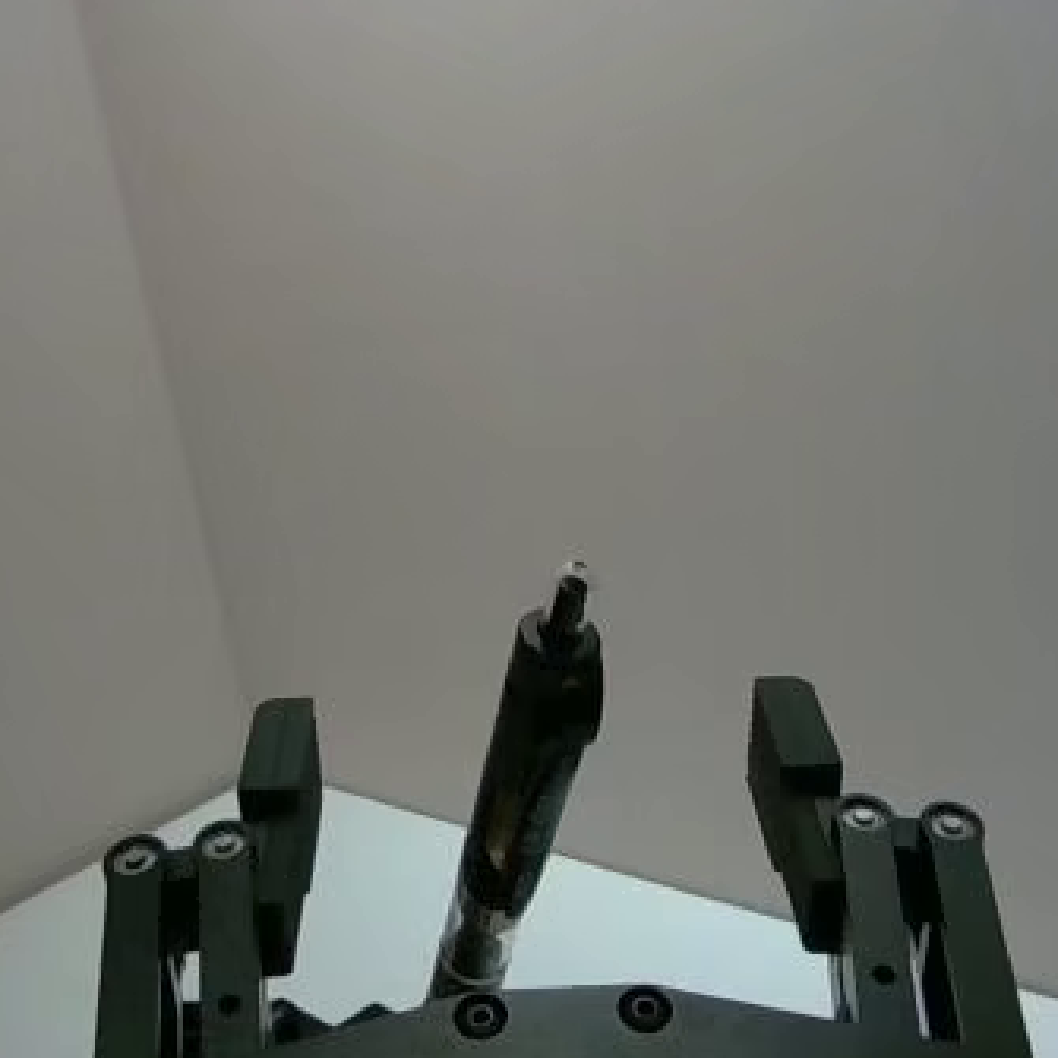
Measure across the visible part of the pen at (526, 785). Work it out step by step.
Actual size ≈ 1.2 cm
Edge pixels: (480, 774), (566, 795)
Size in the image = sqrt((566 - 480)^2 + (795 - 774)^2) = 89 px
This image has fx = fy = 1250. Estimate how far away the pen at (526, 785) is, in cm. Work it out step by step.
Depth = focal length * actual size / size in the image = 1250 * 1.2 / 89 = 16.9 cm
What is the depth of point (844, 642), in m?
0.591
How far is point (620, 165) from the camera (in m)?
0.615
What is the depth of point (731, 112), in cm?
56.6
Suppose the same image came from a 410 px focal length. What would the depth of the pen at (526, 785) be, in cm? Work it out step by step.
Depth = focal length * actual size / size in the image = 410 * 1.2 / 89 = 5.5 cm
